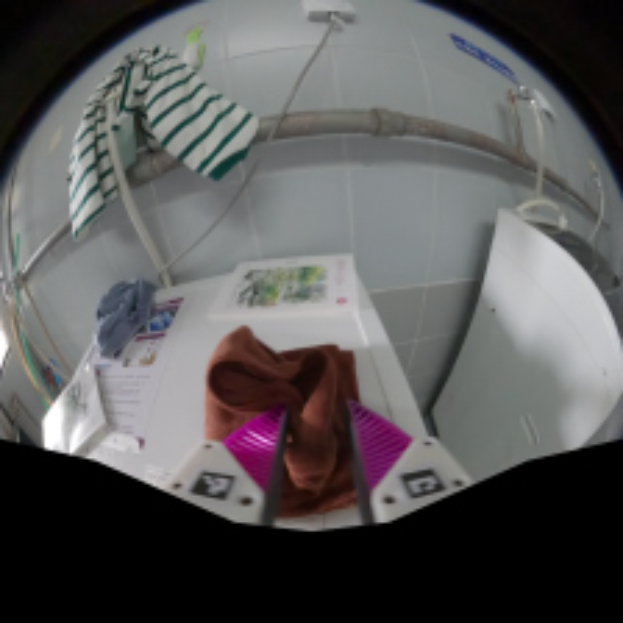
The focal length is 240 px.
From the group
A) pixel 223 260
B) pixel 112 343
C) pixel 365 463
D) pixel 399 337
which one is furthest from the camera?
pixel 399 337

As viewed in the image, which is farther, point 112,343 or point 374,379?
point 112,343

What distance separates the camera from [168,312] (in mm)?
411

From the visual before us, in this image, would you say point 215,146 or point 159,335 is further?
point 159,335

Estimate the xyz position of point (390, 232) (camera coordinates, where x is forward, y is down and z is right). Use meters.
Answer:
(0.494, -0.172, 0.172)

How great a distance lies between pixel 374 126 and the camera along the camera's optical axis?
0.291 m

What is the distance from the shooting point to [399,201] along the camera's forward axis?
17.78 inches

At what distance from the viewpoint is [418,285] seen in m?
0.583

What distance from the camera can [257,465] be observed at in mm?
85

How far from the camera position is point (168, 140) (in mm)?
205

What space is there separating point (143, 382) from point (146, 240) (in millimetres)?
263

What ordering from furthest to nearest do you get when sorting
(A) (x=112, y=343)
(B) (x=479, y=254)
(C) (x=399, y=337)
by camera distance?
(C) (x=399, y=337) → (B) (x=479, y=254) → (A) (x=112, y=343)

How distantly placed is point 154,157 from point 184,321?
299mm

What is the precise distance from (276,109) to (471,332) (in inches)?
27.78

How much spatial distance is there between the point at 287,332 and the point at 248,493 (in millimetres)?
268

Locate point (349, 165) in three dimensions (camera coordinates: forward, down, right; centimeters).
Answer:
(40.4, -27.9, 7.1)

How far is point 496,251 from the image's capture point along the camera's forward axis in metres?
0.414

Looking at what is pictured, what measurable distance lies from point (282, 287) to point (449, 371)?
2.597ft

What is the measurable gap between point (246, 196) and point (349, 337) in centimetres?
33.4

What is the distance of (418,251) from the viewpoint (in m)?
0.526

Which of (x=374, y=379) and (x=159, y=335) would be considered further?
(x=159, y=335)

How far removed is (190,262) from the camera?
0.494 meters

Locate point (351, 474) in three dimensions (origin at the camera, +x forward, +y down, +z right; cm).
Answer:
(15.6, 12.7, 3.1)
